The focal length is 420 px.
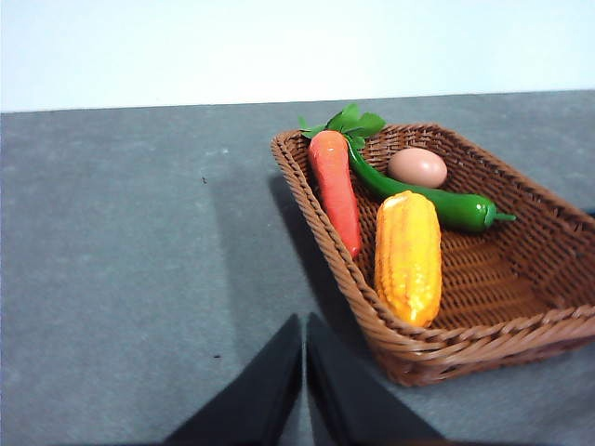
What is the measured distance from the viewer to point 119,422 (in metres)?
0.224

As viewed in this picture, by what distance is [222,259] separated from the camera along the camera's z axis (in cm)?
34.7

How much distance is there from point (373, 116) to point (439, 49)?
0.426 meters

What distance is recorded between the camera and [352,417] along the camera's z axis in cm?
7.2

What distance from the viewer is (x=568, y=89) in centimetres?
87.7

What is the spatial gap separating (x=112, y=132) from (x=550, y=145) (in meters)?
0.608

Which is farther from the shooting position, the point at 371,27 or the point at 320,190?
the point at 371,27

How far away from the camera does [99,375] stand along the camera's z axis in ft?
0.813

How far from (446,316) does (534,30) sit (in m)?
0.739

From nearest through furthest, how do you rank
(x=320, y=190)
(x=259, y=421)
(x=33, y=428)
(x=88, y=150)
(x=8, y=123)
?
1. (x=259, y=421)
2. (x=33, y=428)
3. (x=320, y=190)
4. (x=88, y=150)
5. (x=8, y=123)

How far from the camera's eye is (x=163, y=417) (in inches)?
8.96

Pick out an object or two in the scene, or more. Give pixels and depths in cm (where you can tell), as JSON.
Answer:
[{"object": "corn", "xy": [408, 257], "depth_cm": 26.1}, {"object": "red-orange carrot", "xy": [337, 186], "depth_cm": 35.8}, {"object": "green pepper", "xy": [437, 199]}, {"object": "egg", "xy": [417, 167], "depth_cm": 41.1}, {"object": "brown wicker basket", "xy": [521, 308], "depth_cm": 29.5}]

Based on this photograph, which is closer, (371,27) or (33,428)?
(33,428)

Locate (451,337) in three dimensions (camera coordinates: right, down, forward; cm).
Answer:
(6.8, 5.3, 19.7)

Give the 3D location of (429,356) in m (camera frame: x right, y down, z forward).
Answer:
(0.056, 0.060, 0.191)

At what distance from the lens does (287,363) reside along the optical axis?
0.300 feet

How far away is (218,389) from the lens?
0.796 feet
